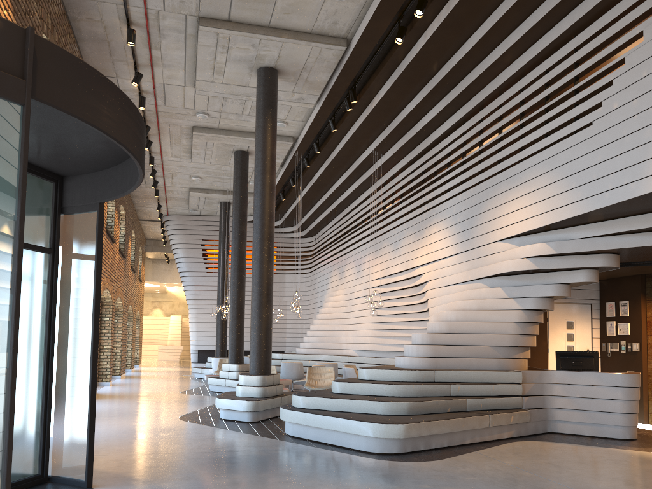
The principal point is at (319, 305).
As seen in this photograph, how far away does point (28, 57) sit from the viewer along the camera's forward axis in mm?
2723

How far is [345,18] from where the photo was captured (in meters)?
8.46

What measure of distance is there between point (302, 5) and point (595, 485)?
726 cm

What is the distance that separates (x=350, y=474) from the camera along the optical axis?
17.8 ft

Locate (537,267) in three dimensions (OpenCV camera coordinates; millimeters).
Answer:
(3057, -525, 7863)

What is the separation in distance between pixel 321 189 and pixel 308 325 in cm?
646

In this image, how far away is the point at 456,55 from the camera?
863cm

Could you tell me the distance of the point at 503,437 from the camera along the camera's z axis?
7.60m

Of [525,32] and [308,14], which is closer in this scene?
[525,32]

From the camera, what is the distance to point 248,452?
641 cm

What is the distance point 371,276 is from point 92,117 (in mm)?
11636

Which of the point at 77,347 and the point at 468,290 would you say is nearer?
the point at 77,347

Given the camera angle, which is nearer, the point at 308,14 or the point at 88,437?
the point at 88,437

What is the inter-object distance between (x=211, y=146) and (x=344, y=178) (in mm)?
3531

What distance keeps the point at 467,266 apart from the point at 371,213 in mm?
5685

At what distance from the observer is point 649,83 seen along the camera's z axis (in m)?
5.89

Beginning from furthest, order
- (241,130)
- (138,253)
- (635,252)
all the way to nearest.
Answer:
(138,253) > (241,130) > (635,252)

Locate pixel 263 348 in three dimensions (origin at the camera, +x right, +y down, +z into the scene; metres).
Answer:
(-0.94, 0.73, 9.39)

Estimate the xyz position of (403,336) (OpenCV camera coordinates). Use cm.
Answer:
(200, 75, 1340)

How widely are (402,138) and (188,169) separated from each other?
7029mm

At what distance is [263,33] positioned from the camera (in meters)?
8.70

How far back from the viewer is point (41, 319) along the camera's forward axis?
16.0ft

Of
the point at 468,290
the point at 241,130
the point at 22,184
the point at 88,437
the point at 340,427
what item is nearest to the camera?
the point at 22,184
